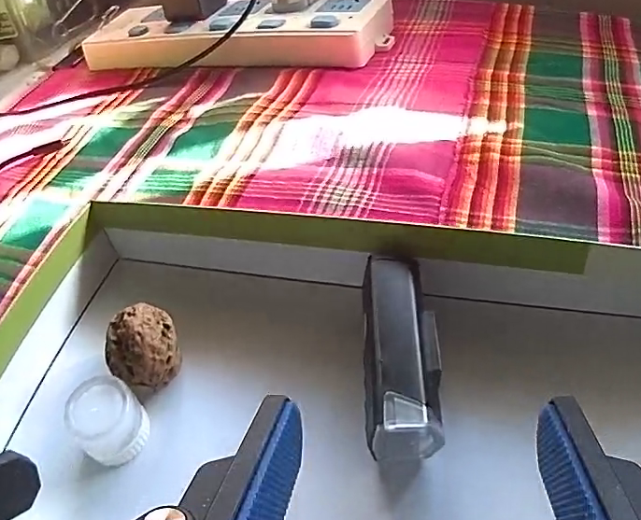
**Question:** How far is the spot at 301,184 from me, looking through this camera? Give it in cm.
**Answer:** 27.4 cm

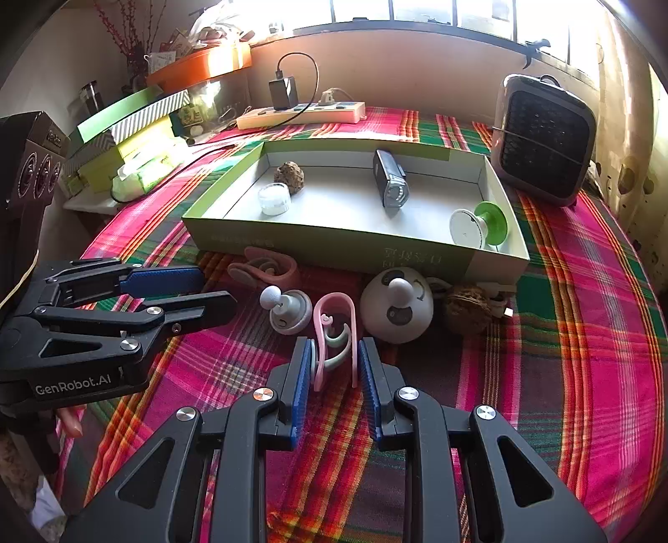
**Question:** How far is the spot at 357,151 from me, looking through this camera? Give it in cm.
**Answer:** 23.9 cm

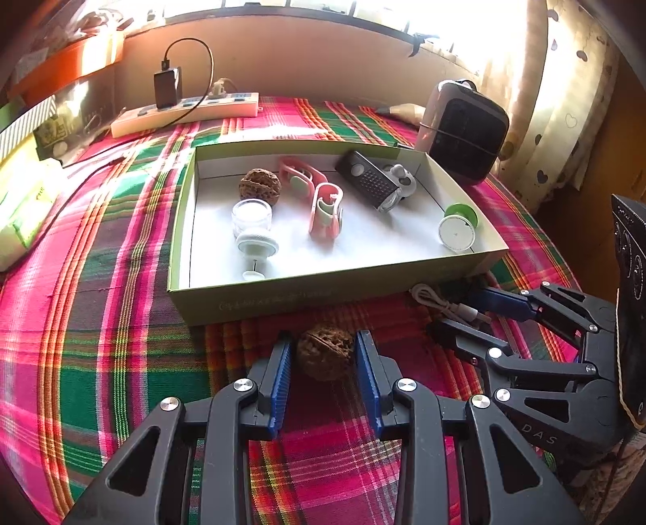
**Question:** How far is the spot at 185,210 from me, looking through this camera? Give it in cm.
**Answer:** 13.7 cm

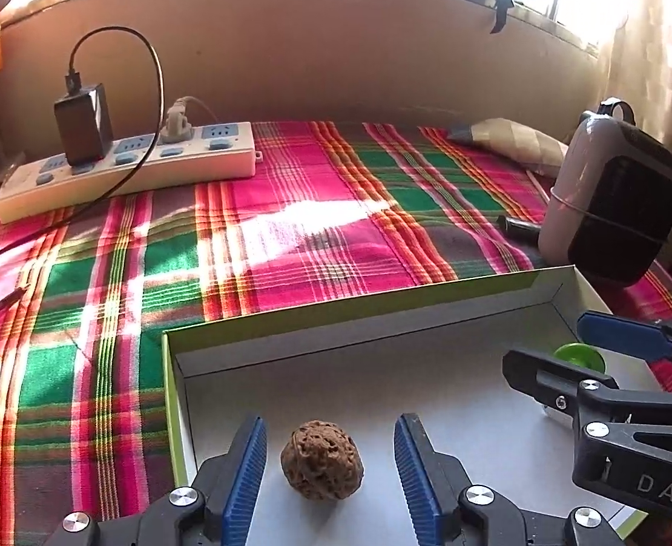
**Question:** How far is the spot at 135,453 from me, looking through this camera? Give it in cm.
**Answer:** 13.0 cm

